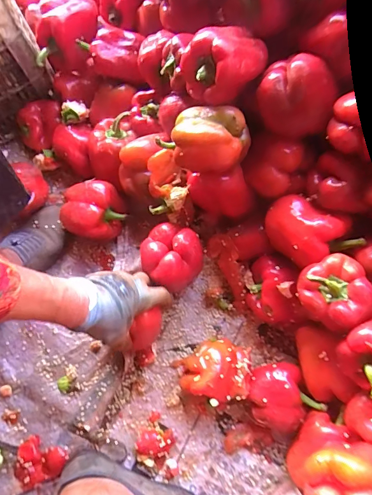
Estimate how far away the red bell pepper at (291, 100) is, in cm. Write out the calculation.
Edges: (298, 54), (298, 138)
Physical size ≈ 10.8 cm
Size in pixels = 138 − 54 = 84 px
Focal length ≈ 380 px
Depth = focal length × physical size ÷ size in pixels = 380 × 10.8 ÷ 84 = 48.9 cm
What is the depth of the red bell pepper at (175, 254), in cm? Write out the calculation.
Edges: (171, 223), (171, 292)
Physical size ≈ 10.6 cm
Size in pixels = 292 − 223 = 69 px
Depth = focal length × physical size ÷ size in pixels = 380 × 10.6 ÷ 69 = 58.4 cm
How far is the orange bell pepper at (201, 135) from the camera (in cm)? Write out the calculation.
Edges: (161, 145), (250, 145)
Physical size ≈ 11.6 cm
Size in pixels = 250 − 161 = 89 px
Depth = focal length × physical size ÷ size in pixels = 380 × 11.6 ÷ 89 = 49.5 cm
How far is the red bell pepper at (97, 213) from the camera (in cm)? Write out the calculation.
Edges: (59, 214), (127, 214)
Physical size ≈ 11.3 cm
Size in pixels = 127 − 59 = 68 px
Depth = focal length × physical size ÷ size in pixels = 380 × 11.3 ÷ 68 = 63.1 cm
